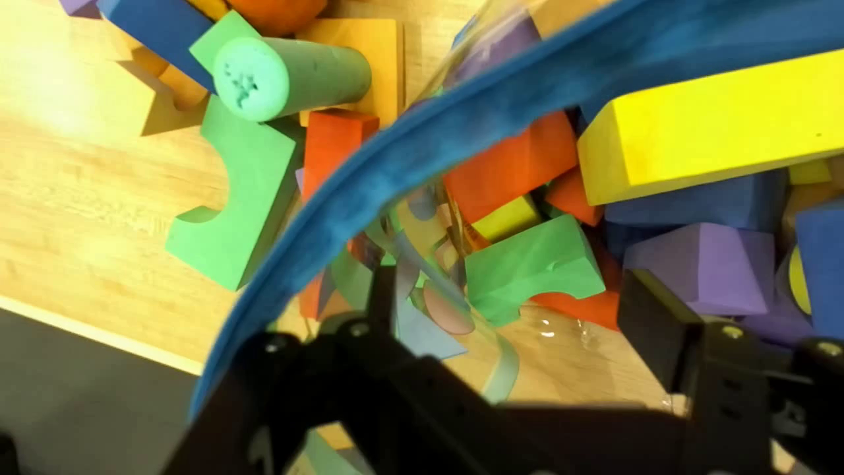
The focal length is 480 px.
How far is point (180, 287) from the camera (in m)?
0.48
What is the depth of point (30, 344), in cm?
208.7
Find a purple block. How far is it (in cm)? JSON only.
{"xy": [710, 259], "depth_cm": 22.4}
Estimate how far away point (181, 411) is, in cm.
199.5
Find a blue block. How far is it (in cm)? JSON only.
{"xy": [165, 24], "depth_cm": 28.9}
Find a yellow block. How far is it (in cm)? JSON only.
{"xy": [716, 127], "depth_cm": 18.5}
